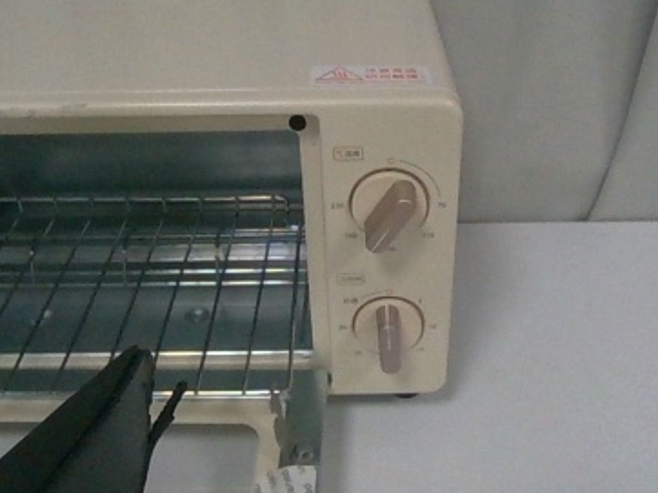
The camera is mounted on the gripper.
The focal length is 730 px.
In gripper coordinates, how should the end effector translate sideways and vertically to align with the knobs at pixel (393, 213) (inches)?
right 0.3 in, down 4.1 in

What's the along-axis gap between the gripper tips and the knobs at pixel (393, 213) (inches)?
7.9 in

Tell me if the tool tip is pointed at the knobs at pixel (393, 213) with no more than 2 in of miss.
no

